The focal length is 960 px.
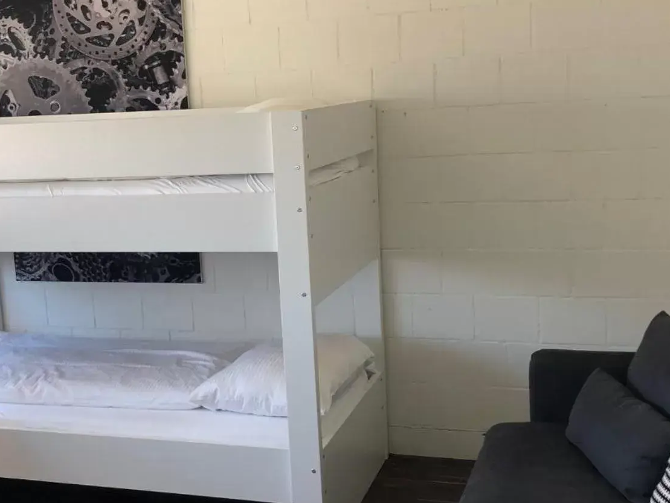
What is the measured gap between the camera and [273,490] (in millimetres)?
3109

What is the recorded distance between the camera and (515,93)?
362cm

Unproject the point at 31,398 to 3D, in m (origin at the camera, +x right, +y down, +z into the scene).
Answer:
(-1.13, 0.55, 3.50)

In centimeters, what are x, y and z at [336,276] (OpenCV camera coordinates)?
(0, 8, 324)

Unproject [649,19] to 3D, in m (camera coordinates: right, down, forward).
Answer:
(1.10, -0.81, 3.46)

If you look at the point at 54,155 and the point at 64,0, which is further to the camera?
the point at 64,0

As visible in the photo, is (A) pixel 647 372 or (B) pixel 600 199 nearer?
(A) pixel 647 372

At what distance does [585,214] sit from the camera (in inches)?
143

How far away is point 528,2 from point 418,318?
4.16ft

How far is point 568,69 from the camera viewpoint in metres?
3.56

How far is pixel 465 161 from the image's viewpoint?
3710mm

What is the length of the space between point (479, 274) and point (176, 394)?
125 cm

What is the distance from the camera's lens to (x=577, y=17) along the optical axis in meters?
3.52

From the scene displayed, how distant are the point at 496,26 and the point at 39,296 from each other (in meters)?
2.30

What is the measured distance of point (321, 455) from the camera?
120 inches

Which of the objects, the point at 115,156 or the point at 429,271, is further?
the point at 429,271

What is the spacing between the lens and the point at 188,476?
317cm

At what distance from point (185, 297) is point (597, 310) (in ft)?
5.51

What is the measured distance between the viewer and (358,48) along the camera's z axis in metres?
3.74

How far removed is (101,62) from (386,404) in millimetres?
1867

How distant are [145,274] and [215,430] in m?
1.08
